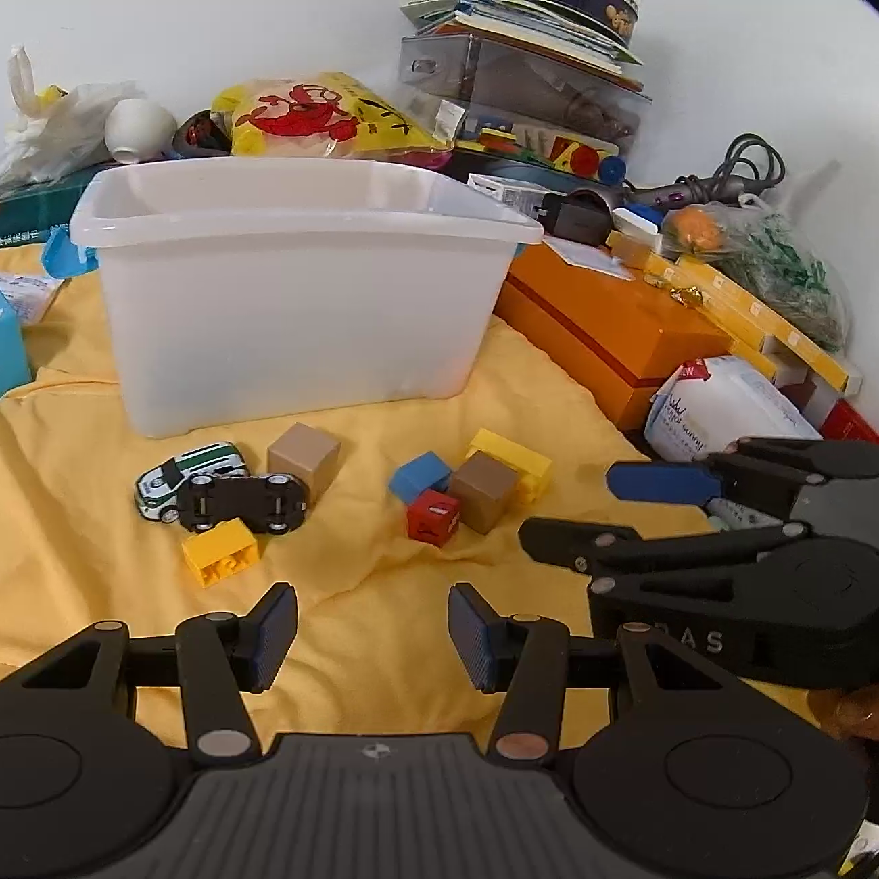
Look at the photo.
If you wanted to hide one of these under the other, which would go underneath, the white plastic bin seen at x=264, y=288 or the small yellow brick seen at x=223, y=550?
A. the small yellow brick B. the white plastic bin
A
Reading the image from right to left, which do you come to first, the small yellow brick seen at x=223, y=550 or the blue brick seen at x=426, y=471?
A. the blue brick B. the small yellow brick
A
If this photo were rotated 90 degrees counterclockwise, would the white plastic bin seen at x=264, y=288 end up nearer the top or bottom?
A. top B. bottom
B
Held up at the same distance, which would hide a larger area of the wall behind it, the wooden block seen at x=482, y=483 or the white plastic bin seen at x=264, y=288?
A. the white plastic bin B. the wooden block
A
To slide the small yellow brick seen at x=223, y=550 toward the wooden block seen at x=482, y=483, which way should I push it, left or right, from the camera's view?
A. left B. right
B
